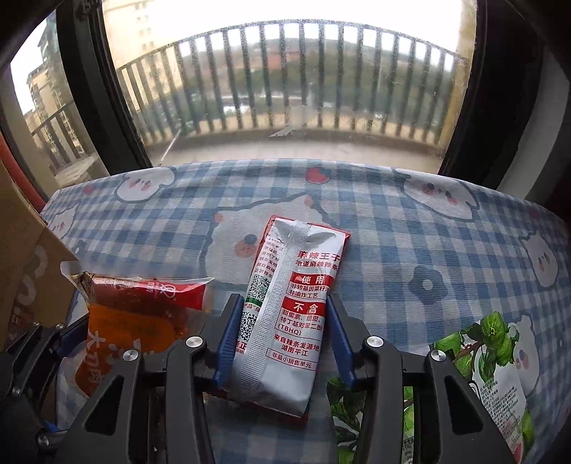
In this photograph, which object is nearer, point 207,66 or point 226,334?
point 226,334

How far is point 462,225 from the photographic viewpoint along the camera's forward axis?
0.156 meters

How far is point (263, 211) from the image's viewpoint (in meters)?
0.174

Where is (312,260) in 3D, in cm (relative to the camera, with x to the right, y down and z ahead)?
(1.7, 0.9, 13.3)

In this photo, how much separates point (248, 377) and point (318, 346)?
0.037 m

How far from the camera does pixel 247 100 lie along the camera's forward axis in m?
0.358

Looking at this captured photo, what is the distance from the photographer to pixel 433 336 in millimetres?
107

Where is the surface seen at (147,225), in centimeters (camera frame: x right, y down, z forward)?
(-12.7, -1.8, 17.5)

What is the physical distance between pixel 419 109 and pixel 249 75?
0.339 metres

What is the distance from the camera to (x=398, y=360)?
0.207ft

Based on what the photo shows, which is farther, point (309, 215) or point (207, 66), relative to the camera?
point (207, 66)

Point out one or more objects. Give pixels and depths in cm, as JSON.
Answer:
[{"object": "silver packet", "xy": [286, 314], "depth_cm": 11.3}]

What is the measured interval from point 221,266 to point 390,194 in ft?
0.511

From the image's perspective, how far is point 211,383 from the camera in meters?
0.062

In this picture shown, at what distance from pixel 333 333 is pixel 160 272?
129 mm

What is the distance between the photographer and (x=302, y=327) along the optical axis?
10.7cm

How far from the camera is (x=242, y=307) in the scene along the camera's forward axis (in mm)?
114

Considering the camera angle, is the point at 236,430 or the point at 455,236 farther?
the point at 455,236
